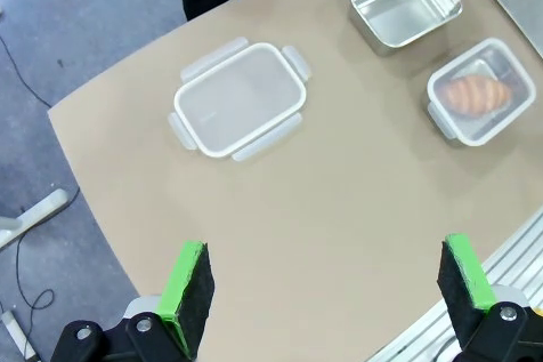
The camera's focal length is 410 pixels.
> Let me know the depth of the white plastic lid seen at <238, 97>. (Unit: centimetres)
62.2
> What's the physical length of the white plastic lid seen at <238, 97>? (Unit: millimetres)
186
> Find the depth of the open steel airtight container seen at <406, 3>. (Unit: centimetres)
72.4
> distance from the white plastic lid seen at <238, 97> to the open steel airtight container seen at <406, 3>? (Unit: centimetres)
35.0
